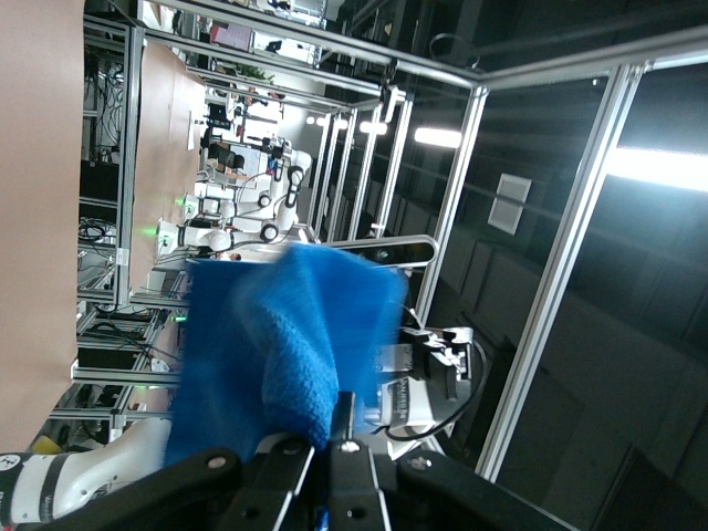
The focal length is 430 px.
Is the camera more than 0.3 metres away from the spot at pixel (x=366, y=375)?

No

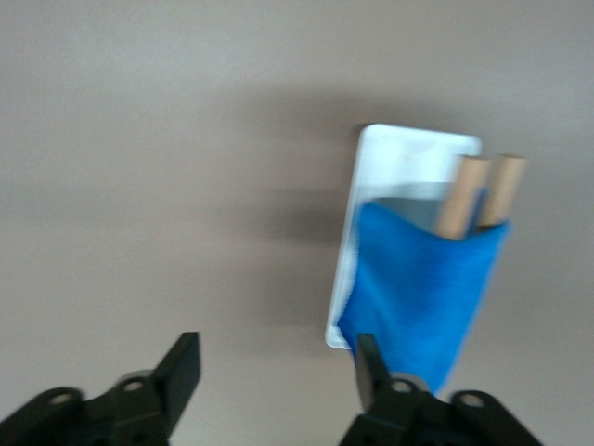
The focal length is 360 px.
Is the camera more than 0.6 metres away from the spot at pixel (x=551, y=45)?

No

